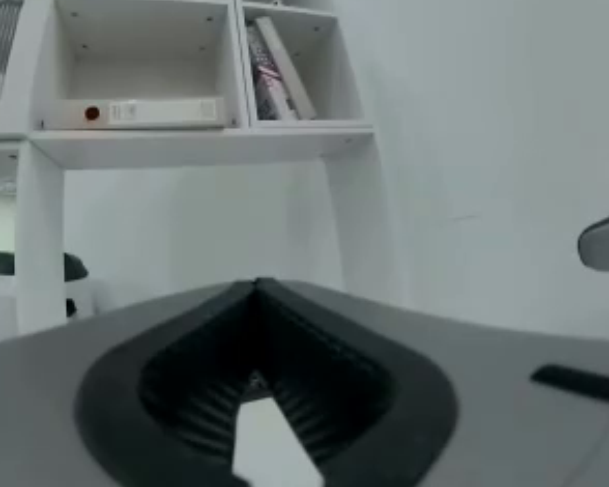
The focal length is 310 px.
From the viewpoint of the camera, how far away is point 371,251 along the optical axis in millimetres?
766

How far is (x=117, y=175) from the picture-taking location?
50.94 inches

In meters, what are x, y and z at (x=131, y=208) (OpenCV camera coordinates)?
(-0.765, -0.121, 1.272)

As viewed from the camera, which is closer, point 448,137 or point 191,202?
point 448,137

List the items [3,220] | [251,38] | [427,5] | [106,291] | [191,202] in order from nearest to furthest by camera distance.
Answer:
[251,38] → [427,5] → [191,202] → [106,291] → [3,220]

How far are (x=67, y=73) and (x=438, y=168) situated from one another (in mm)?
1019

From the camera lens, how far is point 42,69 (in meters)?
0.389

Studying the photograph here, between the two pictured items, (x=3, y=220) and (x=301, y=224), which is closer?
(x=301, y=224)

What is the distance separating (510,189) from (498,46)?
42.6cm

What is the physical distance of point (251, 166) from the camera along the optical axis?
41.98 inches

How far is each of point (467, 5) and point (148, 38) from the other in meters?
0.979

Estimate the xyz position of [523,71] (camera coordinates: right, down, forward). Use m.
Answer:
(0.666, -0.442, 0.745)

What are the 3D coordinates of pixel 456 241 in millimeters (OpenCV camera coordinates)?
(424, 11, 878)

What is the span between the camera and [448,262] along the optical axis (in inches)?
35.07

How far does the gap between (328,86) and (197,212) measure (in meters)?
0.693

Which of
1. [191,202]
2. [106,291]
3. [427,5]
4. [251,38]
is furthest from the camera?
[106,291]

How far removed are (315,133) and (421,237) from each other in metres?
0.478

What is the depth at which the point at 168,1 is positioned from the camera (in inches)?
18.67

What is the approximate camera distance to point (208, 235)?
1.148 metres

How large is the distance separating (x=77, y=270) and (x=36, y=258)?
96.1cm

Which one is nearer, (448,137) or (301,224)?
(448,137)

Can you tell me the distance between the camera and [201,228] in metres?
1.156

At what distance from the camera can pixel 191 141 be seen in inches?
20.75
